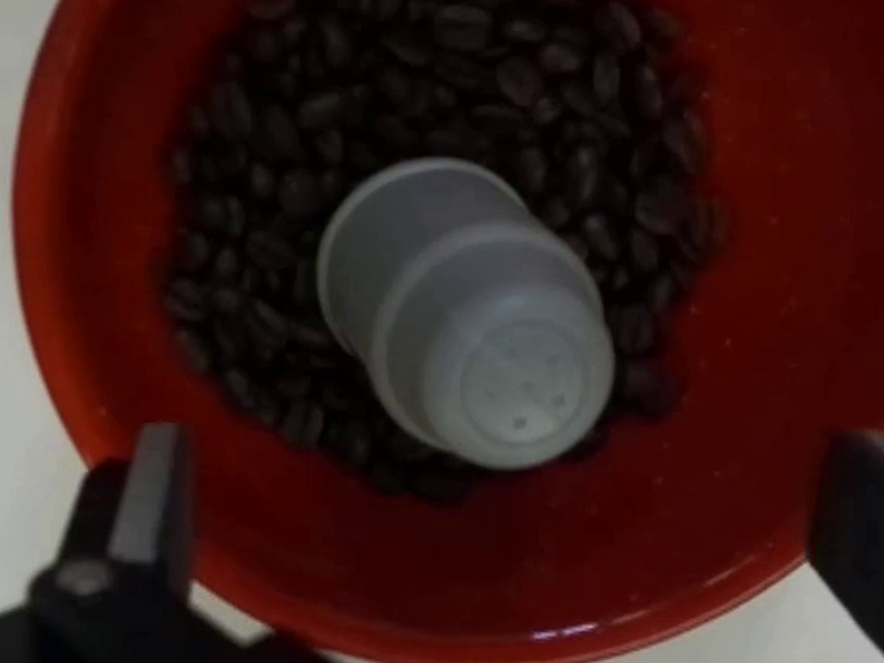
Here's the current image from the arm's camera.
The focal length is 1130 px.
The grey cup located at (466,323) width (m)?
about 0.039 m
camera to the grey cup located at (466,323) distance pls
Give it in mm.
about 169 mm
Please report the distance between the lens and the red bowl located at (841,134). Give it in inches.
about 8.3 in
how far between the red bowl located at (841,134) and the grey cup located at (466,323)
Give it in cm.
about 9.4 cm
